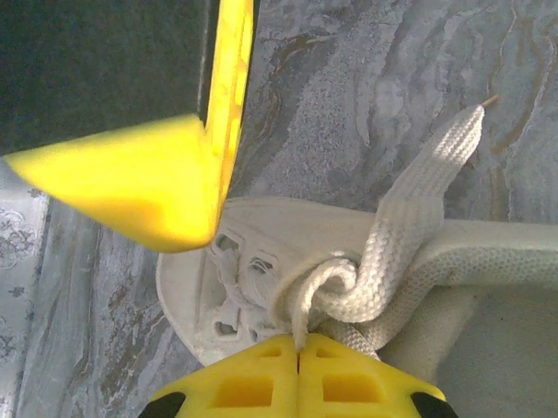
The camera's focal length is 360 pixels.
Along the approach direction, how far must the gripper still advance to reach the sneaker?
0.7 centimetres.
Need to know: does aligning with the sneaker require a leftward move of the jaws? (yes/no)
No.
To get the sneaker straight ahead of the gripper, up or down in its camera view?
Up.
